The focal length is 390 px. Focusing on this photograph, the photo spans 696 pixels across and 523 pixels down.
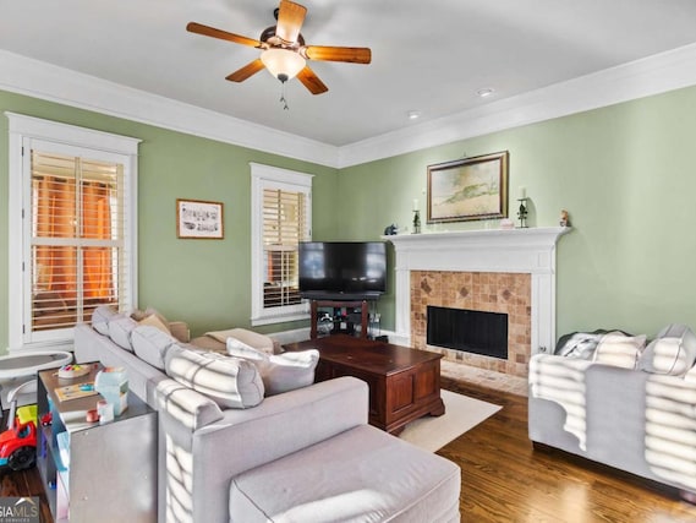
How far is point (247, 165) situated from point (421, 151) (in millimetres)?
2257

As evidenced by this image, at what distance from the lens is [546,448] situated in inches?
105

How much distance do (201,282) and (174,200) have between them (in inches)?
38.5

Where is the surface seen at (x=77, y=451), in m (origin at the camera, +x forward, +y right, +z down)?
(1.61, -1.11, 0.78)

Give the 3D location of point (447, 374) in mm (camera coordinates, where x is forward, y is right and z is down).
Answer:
(4425, 1136, 1287)

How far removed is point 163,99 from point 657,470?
5130 mm

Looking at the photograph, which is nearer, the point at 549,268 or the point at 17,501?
the point at 17,501

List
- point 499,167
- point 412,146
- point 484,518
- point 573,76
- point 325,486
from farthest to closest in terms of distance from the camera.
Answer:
1. point 412,146
2. point 499,167
3. point 573,76
4. point 484,518
5. point 325,486

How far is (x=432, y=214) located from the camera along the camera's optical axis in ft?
16.1

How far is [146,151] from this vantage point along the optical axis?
4.17m

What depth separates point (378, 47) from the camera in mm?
3130

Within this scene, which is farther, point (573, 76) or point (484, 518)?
point (573, 76)

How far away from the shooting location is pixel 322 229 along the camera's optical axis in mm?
5931

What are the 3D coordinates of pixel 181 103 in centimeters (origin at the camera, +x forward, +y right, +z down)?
(432, -184, -175)

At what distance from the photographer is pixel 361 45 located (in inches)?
123

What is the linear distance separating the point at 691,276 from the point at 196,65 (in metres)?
4.58

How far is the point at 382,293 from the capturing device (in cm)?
517

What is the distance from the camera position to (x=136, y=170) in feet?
13.3

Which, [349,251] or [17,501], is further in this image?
[349,251]

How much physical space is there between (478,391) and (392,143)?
335cm

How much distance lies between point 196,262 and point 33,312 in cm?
154

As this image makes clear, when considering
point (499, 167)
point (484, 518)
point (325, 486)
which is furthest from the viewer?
point (499, 167)

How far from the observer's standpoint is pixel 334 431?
1925 millimetres
